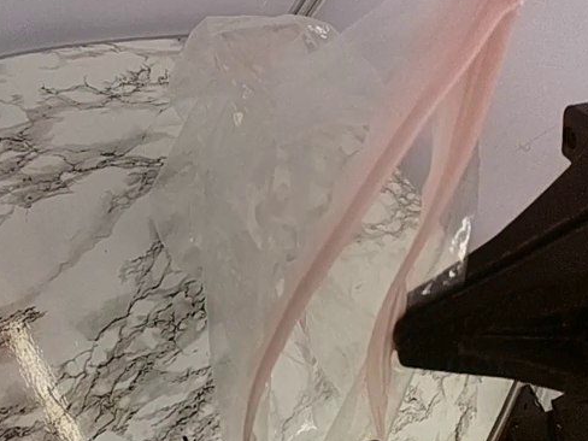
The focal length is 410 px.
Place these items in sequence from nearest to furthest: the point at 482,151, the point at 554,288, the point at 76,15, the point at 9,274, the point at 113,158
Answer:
the point at 554,288
the point at 9,274
the point at 113,158
the point at 76,15
the point at 482,151

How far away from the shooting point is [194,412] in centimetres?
28.4

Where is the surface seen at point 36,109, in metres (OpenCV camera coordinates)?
(-0.269, -0.123, 0.361)

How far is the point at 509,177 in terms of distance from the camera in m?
0.572

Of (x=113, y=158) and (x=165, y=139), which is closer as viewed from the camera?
(x=113, y=158)

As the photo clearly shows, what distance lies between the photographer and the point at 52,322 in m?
0.265

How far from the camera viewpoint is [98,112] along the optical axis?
0.402 meters

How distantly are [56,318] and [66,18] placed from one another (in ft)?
1.265

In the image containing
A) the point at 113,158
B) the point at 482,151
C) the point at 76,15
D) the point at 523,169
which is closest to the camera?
the point at 113,158

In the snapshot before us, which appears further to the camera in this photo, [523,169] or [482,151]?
[482,151]

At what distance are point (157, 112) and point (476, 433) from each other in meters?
0.547

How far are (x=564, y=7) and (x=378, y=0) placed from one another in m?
0.308

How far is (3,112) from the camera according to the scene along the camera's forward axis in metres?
0.336

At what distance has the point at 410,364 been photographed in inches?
3.76

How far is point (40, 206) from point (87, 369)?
0.150m

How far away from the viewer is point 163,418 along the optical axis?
26.9 cm

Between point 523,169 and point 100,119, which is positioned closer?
point 100,119

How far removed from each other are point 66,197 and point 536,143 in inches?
23.90

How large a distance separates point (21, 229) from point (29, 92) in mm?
180

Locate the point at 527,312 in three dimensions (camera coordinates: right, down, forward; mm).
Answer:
(53, 20, 80)

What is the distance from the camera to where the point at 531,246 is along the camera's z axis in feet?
0.271

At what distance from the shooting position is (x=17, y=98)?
0.355 m

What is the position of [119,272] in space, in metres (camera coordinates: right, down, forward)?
(-0.146, 0.043, 0.318)
